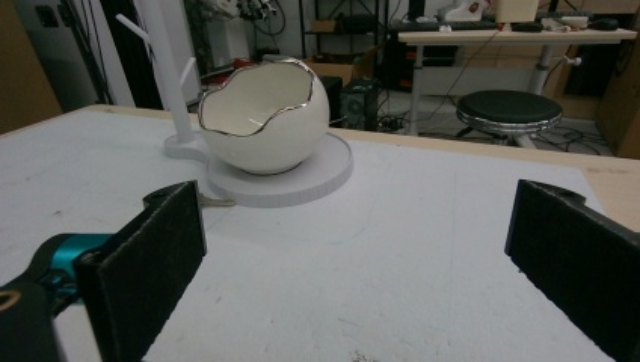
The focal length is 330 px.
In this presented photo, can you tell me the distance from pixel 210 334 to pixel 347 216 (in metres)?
0.15

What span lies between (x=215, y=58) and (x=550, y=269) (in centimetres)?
277.0

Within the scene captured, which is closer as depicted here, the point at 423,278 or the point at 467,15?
the point at 423,278

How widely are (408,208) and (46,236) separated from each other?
1.092 ft

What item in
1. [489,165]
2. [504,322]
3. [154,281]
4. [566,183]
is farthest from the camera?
[489,165]

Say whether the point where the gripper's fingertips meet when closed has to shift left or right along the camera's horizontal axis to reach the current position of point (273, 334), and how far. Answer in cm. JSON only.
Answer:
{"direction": "left", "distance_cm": 3.7}

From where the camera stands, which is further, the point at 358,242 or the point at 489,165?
the point at 489,165

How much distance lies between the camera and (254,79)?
0.38 metres

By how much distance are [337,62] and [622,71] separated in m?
1.76

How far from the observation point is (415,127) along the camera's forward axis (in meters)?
1.90

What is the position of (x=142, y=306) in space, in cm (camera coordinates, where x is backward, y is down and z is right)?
(-6.3, 2.5, -3.4)

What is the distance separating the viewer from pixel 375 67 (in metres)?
2.67

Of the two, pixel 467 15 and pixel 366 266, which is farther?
pixel 467 15

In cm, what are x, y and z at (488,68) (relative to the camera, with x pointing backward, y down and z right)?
(-201.4, -69.2, 104.2)

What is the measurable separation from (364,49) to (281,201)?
106.38 inches

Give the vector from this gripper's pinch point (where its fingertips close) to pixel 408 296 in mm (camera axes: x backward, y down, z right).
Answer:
(-111, 73, 52)

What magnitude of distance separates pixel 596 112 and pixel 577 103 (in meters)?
0.12

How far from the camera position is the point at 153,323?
0.07 metres

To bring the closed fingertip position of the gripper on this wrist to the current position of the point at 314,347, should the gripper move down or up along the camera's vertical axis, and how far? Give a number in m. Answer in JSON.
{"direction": "down", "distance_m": 0.093}

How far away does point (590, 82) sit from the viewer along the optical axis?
1.97 m

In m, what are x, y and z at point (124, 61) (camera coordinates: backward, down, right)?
(-1.127, -0.414, -0.675)

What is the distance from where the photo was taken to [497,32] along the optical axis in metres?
1.40

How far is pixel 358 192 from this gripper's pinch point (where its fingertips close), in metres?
0.23

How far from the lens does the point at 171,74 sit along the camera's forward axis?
1.280 feet

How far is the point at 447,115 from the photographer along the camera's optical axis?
2150mm

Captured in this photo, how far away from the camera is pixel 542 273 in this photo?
8.2cm

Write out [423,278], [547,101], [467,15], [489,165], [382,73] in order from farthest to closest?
[382,73], [467,15], [547,101], [489,165], [423,278]
